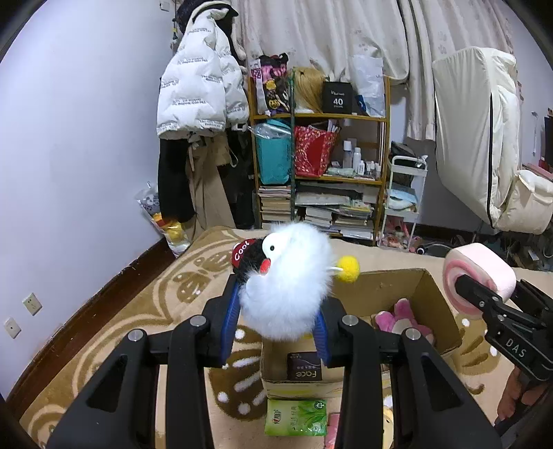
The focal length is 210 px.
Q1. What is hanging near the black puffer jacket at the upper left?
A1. The puffer jacket is white; dark clothing hangs by it.

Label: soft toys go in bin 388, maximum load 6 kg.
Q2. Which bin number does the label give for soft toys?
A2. Bin 388

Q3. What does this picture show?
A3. A gripper with blue fingertips holds a fluffy white object in front of an open box on a patterned tan and brown cloth, with a full shelf and hanging clothes behind.

Q4. depth of the tan blanket @ (180, 287)
Tell me briefly.
A4. Roughly 429 millimetres from the viewpoint.

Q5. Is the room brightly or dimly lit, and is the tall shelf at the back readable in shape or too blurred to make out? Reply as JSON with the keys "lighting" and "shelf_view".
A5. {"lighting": "bright", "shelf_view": "readable in shape"}

